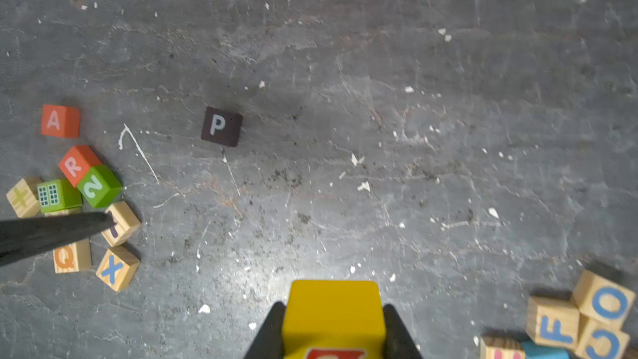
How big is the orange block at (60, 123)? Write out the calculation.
Real span ≈ 3.0 cm
Opposite edges: (59, 137), (62, 106)
Apparent span = √((62 - 59)² + (137 - 106)²) = 31 px
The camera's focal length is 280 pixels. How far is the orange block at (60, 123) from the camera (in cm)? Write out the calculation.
Distance = focal length × real span / apparent span = 280 × 3.0 / 31 = 27.1 cm
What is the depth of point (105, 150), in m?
0.294
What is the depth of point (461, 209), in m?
0.242
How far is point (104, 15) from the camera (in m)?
0.292
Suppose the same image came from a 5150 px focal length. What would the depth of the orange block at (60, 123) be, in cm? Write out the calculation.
Distance = focal length × real span / apparent span = 5150 × 3.0 / 31 = 498.4 cm
